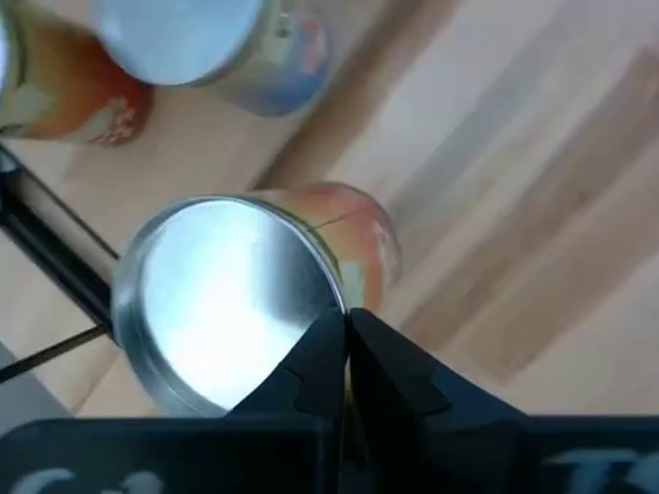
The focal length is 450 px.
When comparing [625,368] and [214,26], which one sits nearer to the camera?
[214,26]

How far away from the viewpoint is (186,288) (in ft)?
0.396

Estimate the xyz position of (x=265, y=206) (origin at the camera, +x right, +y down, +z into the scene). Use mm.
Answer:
(-16, -10, 108)

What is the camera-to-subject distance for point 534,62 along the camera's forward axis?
0.261 meters

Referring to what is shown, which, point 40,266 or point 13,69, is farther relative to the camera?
point 40,266

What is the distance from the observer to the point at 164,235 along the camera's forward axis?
0.117m

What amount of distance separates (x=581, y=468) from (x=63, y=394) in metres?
0.440

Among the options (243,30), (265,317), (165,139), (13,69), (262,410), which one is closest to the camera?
(262,410)

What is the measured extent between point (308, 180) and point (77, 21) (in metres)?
0.179

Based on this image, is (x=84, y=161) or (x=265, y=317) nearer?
(x=265, y=317)

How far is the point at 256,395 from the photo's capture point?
64mm

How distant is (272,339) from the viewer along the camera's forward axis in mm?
119

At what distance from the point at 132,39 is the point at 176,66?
2.0 centimetres

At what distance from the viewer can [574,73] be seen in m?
0.257

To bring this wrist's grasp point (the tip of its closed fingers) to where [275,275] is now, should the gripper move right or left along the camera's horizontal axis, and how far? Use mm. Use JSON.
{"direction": "left", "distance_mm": 18}

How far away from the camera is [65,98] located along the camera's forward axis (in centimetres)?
20.7

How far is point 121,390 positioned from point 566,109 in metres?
0.377

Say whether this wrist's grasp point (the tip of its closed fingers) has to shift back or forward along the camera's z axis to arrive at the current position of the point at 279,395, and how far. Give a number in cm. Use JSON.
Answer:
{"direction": "back", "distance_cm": 4.6}

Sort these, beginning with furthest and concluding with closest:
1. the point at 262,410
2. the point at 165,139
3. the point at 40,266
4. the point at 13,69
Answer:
1. the point at 40,266
2. the point at 165,139
3. the point at 13,69
4. the point at 262,410

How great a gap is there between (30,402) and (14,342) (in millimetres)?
1379

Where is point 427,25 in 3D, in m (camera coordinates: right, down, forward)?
(0.058, -0.133, 0.271)

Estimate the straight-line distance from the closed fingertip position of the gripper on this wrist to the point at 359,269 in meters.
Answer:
0.019

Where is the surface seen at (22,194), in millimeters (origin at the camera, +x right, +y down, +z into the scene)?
(-251, -43, 348)

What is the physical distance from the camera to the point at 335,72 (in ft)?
0.816

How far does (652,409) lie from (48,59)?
375 mm

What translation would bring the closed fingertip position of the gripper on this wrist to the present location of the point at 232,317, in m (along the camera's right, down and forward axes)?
(-0.030, -0.001, 0.011)

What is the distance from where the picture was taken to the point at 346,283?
4.35 inches
